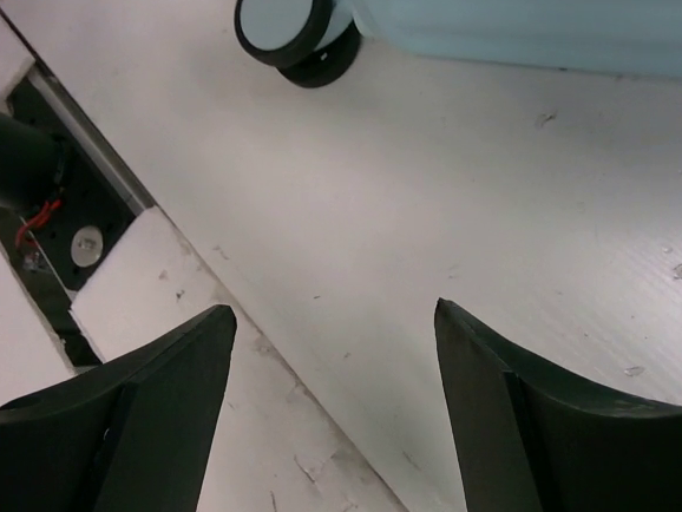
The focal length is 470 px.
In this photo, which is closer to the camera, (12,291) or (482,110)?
(482,110)

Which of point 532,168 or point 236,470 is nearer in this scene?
point 532,168

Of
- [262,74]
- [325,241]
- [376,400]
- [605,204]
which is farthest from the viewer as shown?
[262,74]

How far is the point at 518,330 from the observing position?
0.209 meters

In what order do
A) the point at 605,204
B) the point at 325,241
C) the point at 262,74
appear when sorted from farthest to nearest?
the point at 262,74, the point at 325,241, the point at 605,204

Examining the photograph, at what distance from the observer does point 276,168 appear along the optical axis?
278mm

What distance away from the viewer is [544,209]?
21.3 centimetres

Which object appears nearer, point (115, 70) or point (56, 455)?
point (56, 455)

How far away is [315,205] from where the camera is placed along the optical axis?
0.863ft

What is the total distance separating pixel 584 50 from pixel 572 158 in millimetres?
47

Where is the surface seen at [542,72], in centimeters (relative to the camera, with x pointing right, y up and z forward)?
(9.9, 9.0, 22.4)

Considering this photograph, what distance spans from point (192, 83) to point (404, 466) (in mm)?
274

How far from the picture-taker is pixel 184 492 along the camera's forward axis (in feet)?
0.346

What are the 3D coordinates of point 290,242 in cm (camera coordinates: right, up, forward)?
(-2.8, 0.8, 26.5)

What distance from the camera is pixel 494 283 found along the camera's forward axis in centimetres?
21.6

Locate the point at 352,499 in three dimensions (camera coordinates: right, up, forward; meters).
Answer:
(0.005, -0.117, 0.224)

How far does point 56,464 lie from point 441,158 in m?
0.212

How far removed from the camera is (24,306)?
1.157 ft

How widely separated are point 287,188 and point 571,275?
0.517ft

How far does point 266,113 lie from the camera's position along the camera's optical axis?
0.948 ft

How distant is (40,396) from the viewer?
7.9 cm

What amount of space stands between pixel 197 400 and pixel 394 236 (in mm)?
148

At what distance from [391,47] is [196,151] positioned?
0.140 metres
